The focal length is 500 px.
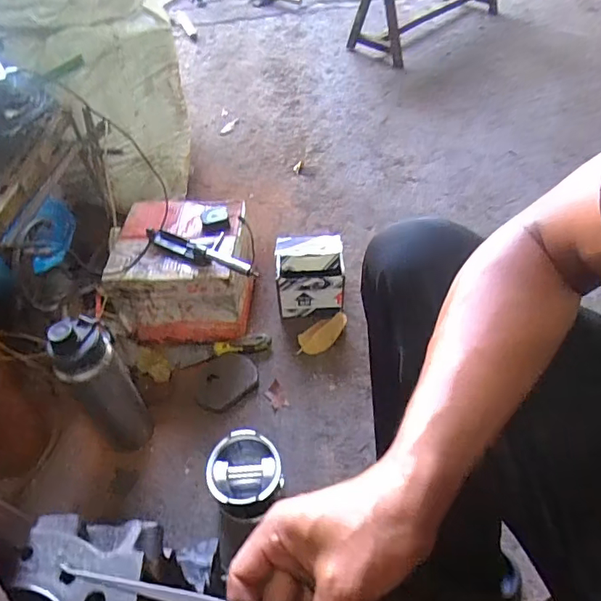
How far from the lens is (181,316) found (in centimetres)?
87.7

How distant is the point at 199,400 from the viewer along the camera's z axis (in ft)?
2.789

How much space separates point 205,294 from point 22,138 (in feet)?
1.146

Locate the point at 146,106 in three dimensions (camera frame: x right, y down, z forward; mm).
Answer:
(-330, -417, 1078)

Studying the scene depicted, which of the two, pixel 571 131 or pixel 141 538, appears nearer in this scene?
pixel 141 538

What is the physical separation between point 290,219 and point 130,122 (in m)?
0.403

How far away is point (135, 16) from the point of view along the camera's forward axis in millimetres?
992

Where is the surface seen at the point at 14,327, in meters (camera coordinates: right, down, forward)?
(-0.528, 0.050, 0.927)

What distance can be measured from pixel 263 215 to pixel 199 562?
789 millimetres

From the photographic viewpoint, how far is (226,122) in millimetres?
1467

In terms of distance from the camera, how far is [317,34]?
1.898 m

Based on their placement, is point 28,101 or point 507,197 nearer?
point 28,101

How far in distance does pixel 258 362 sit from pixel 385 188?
59.3cm

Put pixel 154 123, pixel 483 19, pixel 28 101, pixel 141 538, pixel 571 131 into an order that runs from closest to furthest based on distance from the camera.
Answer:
pixel 141 538 < pixel 28 101 < pixel 154 123 < pixel 571 131 < pixel 483 19

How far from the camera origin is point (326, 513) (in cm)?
29.0

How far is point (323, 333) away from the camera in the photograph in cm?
92.5

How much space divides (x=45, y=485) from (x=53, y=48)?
2.605 feet

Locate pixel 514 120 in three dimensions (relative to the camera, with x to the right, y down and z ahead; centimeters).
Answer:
(59.0, -49.6, 138.5)

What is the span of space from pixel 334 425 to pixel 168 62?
2.754 feet

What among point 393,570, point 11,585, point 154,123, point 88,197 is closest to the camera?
point 393,570

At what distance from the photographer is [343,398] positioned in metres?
0.848

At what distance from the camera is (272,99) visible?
1.573m

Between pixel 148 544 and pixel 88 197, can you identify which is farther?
pixel 88 197
